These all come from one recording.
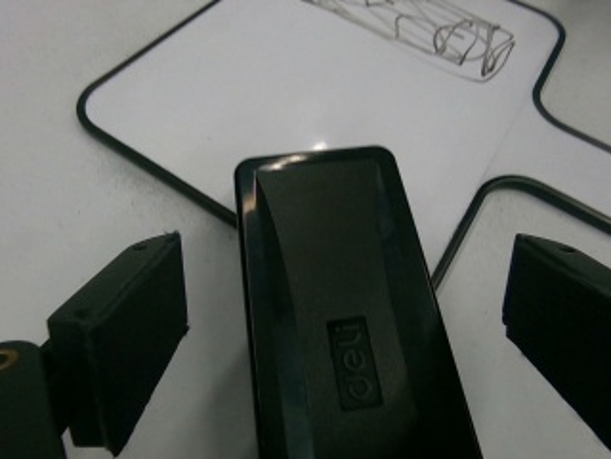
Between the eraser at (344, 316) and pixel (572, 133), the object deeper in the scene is pixel (572, 133).
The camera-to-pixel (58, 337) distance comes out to 6.4 centimetres.
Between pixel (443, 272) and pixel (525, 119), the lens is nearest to pixel (443, 272).
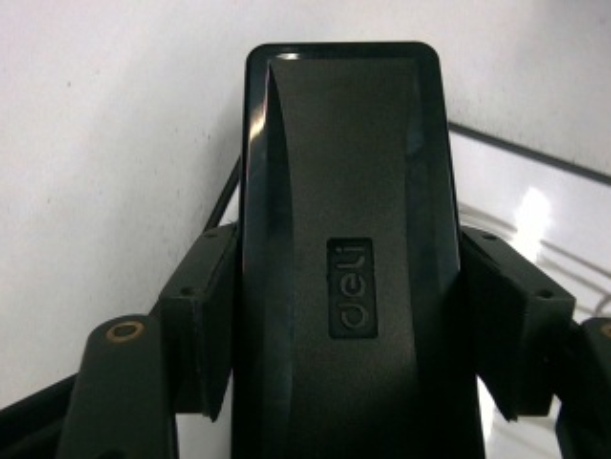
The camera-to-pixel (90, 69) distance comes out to 14.7 centimetres.
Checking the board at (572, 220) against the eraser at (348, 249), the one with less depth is the eraser.
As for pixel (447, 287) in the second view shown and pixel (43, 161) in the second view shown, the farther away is pixel (43, 161) in the second view shown.
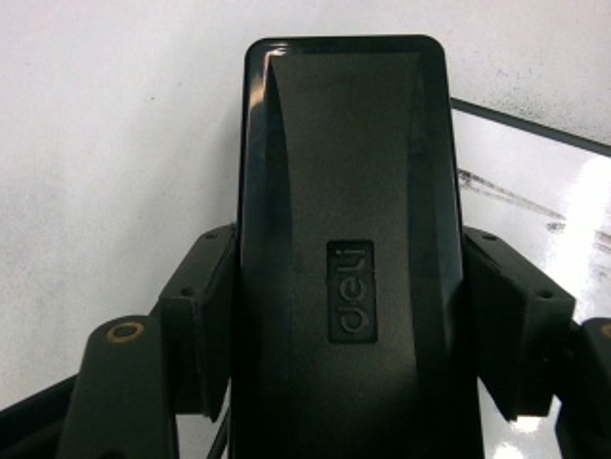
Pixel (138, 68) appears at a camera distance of 15.1 centimetres.
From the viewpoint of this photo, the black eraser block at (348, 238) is 8.2 centimetres away.
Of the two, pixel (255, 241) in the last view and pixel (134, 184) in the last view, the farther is pixel (134, 184) in the last view.
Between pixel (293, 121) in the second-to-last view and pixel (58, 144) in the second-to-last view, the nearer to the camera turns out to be pixel (293, 121) in the second-to-last view.
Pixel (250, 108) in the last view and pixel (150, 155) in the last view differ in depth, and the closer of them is pixel (250, 108) in the last view.
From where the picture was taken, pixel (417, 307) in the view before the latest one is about 7.8 centimetres away.
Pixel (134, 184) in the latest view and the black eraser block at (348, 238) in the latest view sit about 9.0 centimetres from each other.
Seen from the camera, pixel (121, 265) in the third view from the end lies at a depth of 8.2 centimetres.
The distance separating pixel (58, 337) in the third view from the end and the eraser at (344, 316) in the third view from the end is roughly 6.3 centimetres.
